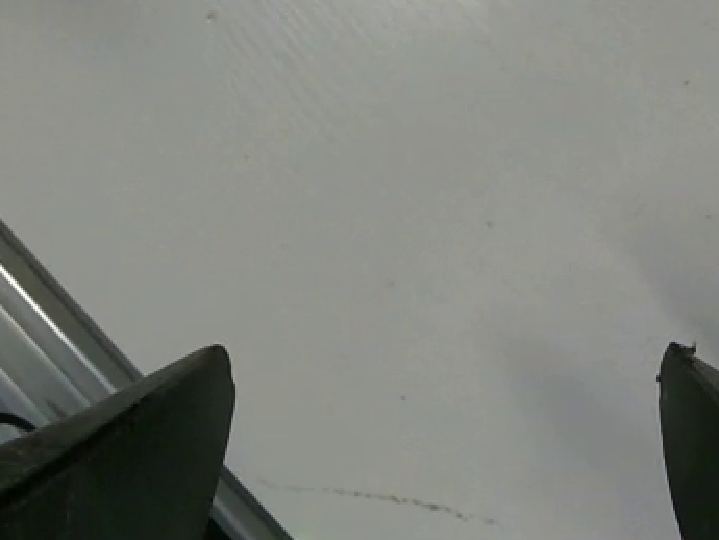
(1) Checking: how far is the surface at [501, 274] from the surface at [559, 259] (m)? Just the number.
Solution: 0.020
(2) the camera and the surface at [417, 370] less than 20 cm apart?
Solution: No
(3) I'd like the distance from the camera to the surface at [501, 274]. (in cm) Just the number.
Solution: 24.8
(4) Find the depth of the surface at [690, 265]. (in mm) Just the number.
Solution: 218
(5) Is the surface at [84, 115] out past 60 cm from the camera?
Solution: No
